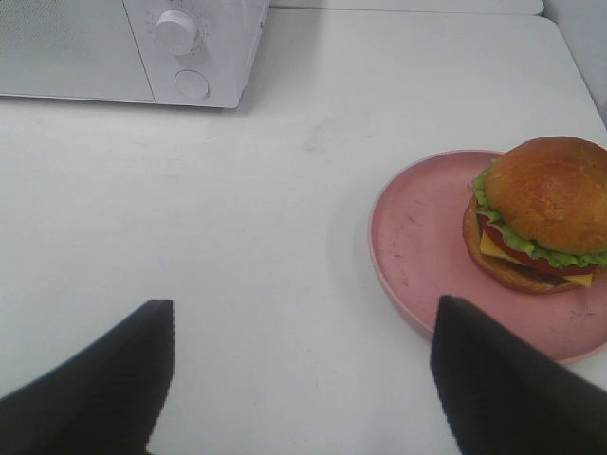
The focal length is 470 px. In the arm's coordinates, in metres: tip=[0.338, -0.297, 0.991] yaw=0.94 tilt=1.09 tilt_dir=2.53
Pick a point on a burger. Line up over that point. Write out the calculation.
Burger: at (542, 213)
Where the gripper would land: below the picture
Error right in the picture ≈ 0.164 m
Error up in the picture ≈ 0.157 m
Picture right, in the arm's axes = (cos(yaw), sin(yaw)) = (cos(0.94), sin(0.94)) = (0.590, 0.808)
Picture up, in the arm's axes = (-sin(yaw), cos(yaw)) = (-0.808, 0.590)
Move = error right × picture right + error up × picture up = 0.164 × (0.590, 0.808) + 0.157 × (-0.808, 0.590) = (-0.030, 0.225) m
New position = tip + move = (0.338, -0.297) + (-0.030, 0.225) = (0.308, -0.072) m
Length of the move = √((-0.030)² + 0.225²) = 0.227 m
Lined up before moving (within 0.02 m)? 0.227 ≥ 0.02, so no
